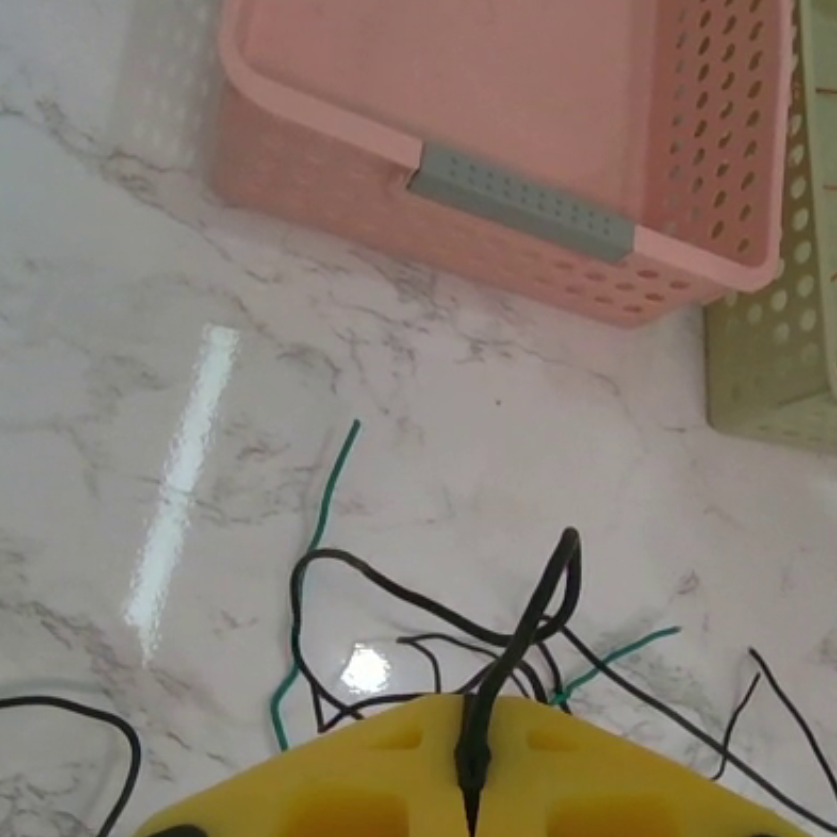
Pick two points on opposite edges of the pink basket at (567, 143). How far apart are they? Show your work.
True size ≈ 21.3 cm
Opposite edges: (218, 152), (782, 152)
Apparent size = 782 - 218 = 564 px
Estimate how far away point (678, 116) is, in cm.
39.1
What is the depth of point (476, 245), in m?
0.314
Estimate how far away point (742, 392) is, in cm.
36.5
